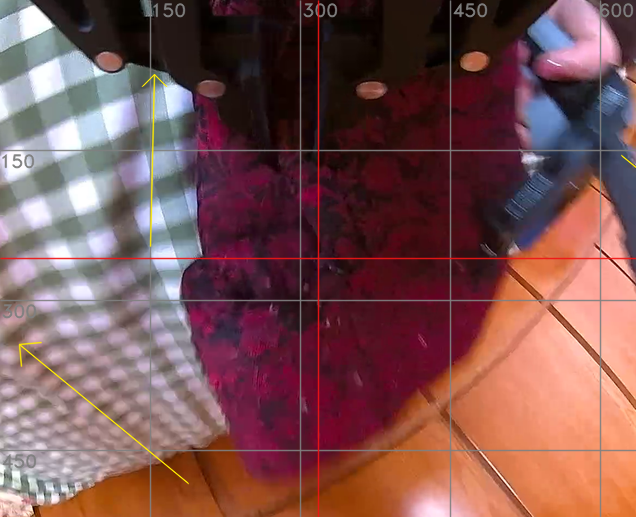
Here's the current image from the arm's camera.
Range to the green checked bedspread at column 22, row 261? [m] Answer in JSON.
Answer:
{"result_m": 0.137}
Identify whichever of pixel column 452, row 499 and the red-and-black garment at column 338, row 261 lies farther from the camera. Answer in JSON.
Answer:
{"result": "pixel column 452, row 499"}
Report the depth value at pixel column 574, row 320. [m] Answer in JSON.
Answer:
{"result_m": 0.645}
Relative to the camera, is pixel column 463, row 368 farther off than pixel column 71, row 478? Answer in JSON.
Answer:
{"result": true}
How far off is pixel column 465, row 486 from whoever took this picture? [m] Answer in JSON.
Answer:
{"result_m": 0.462}
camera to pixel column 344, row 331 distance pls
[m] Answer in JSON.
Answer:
{"result_m": 0.140}
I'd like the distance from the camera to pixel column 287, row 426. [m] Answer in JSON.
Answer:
{"result_m": 0.145}
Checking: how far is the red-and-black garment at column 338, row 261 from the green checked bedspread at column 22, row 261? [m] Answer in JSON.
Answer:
{"result_m": 0.174}
